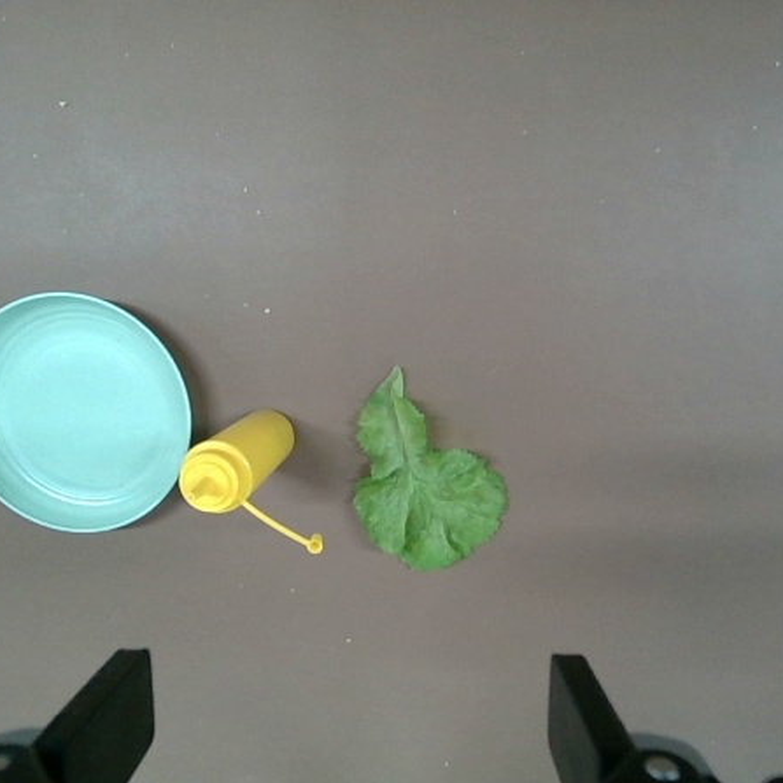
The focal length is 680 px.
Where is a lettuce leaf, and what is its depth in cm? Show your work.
Pixel: (430, 503)
Opposite edges: (359, 426), (473, 547)
Size in pixels = √((473 − 359)² + (547 − 426)²) = 166 px
Actual size ≈ 14.1 cm
Depth = focal length × actual size / size in pixels = 680 × 14.1 / 166 = 57.8 cm
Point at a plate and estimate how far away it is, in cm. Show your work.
Pixel: (72, 407)
Opposite edges: (71, 293), (71, 531)
Size in pixels = 531 − 293 = 238 px
Actual size ≈ 19.8 cm
Depth = focal length × actual size / size in pixels = 680 × 19.8 / 238 = 56.6 cm
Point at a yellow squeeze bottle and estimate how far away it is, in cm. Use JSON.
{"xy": [225, 468], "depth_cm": 41.9}
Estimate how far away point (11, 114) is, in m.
0.528
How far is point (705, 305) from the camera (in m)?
0.531
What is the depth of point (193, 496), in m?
0.419
